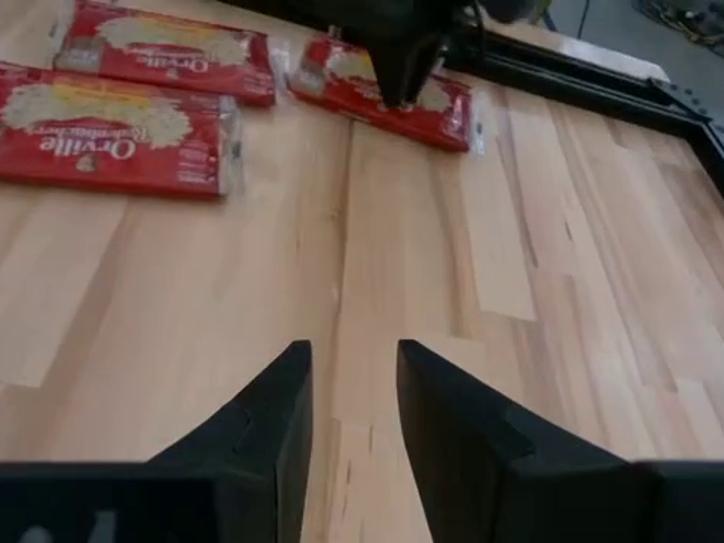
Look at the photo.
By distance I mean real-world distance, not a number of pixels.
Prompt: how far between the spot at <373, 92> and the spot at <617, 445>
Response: around 12.6 inches

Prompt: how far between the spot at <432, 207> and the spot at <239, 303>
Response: around 6.9 inches

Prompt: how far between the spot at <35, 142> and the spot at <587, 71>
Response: around 22.1 inches

